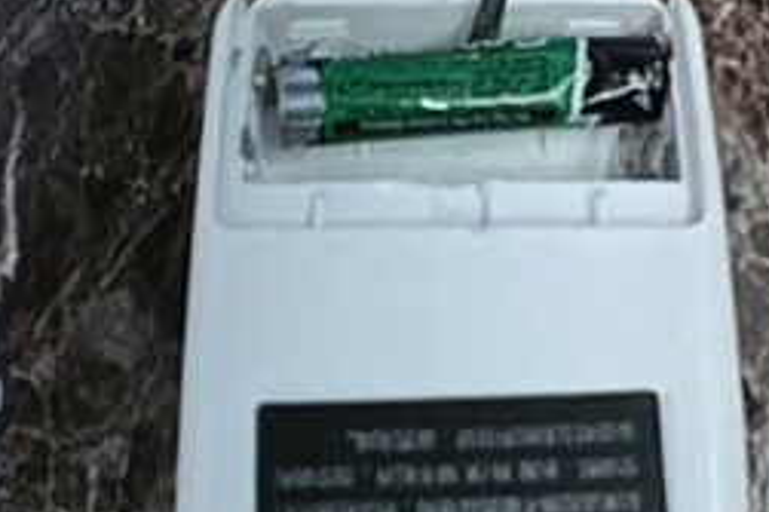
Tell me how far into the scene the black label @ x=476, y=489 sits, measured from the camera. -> Somewhere near 9.2 centimeters.
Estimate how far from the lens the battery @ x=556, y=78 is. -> 11.0 centimeters.
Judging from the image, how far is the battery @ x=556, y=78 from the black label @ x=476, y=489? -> approx 4.5 centimeters
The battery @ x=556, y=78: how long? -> I'd put the battery @ x=556, y=78 at 4.2 centimeters.
